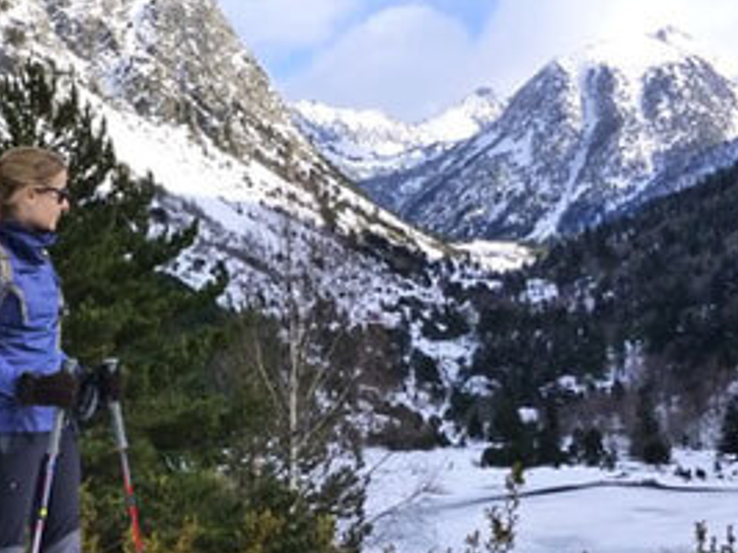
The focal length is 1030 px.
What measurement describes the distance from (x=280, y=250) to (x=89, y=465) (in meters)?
5.04

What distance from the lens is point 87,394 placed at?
313 cm

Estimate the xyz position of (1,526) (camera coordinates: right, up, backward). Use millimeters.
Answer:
(-1150, -784, -3079)

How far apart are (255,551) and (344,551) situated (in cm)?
798

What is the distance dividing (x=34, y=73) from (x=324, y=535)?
10.7 m

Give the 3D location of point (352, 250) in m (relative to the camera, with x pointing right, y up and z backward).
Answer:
(-0.32, 0.45, -18.01)

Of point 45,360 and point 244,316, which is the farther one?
point 244,316

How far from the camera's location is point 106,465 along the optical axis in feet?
47.9

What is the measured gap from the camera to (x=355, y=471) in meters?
18.7

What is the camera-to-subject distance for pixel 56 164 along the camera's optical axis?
332cm

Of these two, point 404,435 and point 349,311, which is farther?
point 404,435

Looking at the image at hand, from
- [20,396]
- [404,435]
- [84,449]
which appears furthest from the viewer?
[404,435]

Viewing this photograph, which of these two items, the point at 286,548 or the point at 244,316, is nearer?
the point at 286,548

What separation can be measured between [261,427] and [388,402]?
4598 mm

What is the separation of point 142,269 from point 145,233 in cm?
61

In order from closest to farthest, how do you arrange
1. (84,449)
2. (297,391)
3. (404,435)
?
(84,449)
(297,391)
(404,435)

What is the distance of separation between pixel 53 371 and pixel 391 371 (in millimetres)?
17711

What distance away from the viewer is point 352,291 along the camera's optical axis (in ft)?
63.0

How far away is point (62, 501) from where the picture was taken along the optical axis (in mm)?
3276

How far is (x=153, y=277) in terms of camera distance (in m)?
16.4

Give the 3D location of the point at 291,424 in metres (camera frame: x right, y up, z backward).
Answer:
(-1.30, -2.45, -16.93)

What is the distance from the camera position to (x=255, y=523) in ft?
24.2

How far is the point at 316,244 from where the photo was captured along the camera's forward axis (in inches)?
692
